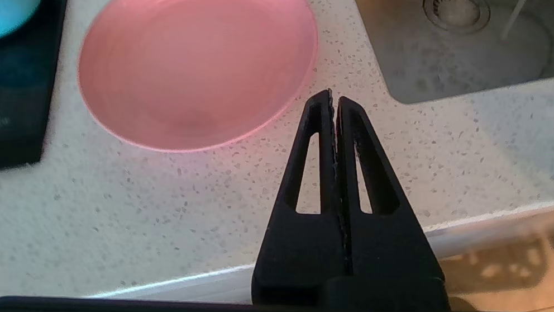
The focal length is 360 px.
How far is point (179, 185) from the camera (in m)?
0.28
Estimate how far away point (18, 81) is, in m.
0.33
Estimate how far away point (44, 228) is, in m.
0.27
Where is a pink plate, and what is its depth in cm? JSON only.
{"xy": [196, 51], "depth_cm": 34.6}
